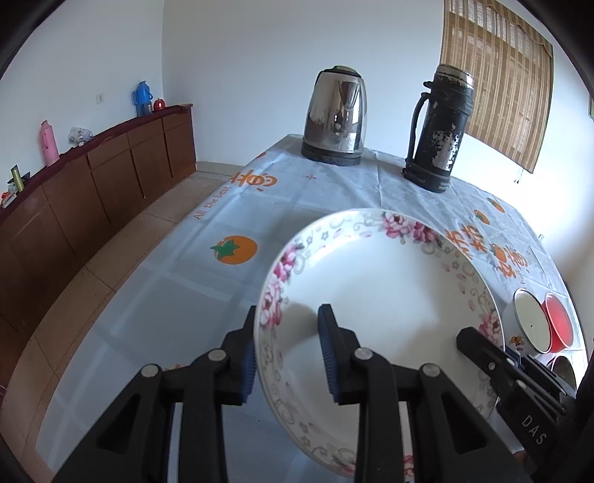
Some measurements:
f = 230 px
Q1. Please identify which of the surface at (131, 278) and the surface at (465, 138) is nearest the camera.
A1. The surface at (131, 278)

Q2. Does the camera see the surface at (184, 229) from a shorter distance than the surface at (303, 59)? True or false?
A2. True

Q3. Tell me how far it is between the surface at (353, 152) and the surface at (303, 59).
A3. 145.6 centimeters

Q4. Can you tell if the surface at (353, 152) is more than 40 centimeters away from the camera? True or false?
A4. True

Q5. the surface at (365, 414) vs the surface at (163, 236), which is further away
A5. The surface at (163, 236)

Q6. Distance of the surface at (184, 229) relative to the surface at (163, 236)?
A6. 143.9 centimeters

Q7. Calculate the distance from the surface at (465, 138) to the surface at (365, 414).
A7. 202.7 centimeters

